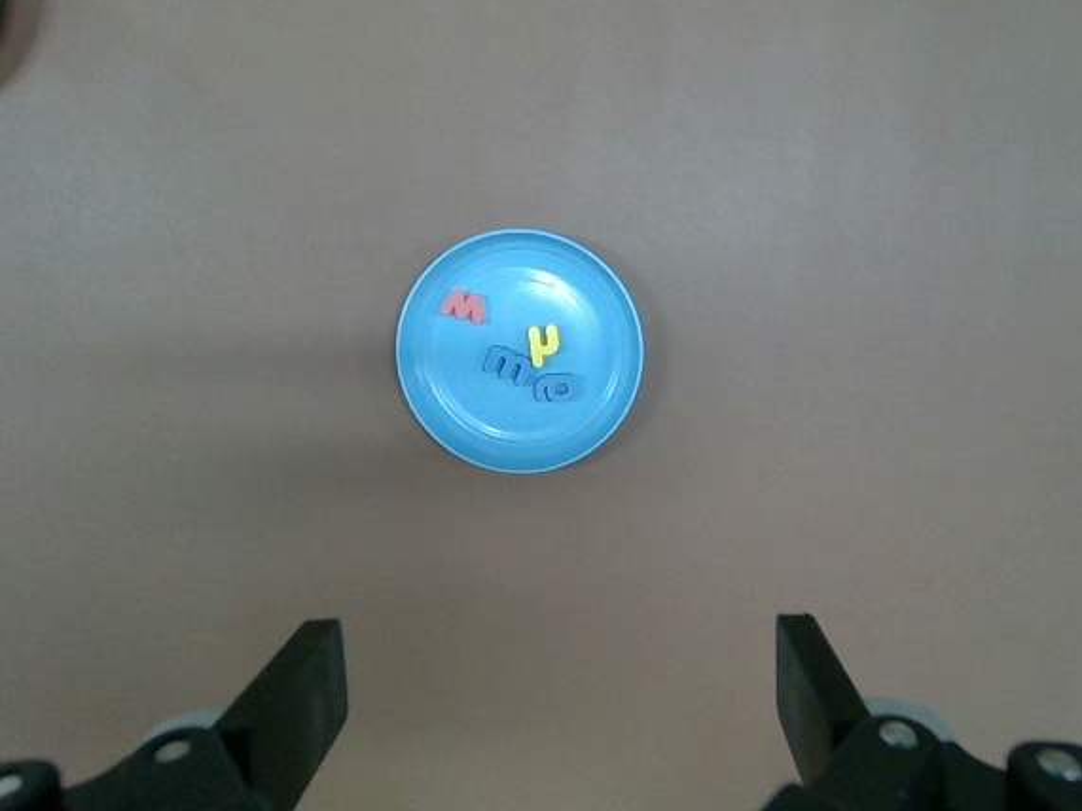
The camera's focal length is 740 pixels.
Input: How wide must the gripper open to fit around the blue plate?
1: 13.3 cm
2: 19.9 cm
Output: 2
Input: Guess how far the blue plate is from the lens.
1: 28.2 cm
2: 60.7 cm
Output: 2
